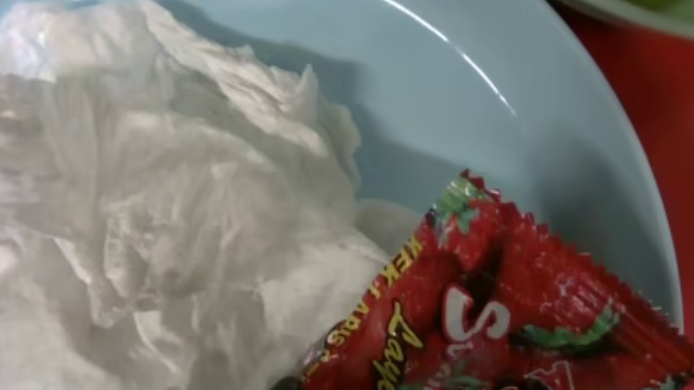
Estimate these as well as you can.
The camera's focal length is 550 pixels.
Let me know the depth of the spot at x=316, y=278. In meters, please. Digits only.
0.087

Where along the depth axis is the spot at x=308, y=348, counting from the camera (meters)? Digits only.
0.089

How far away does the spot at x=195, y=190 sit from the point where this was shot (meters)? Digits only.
0.092

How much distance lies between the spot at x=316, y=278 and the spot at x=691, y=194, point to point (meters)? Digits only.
0.080

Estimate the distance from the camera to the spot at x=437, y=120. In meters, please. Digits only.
0.112

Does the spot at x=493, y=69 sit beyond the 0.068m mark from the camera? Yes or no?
yes

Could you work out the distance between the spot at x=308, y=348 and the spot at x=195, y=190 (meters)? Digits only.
0.031

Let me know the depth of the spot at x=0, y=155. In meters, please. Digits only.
0.120

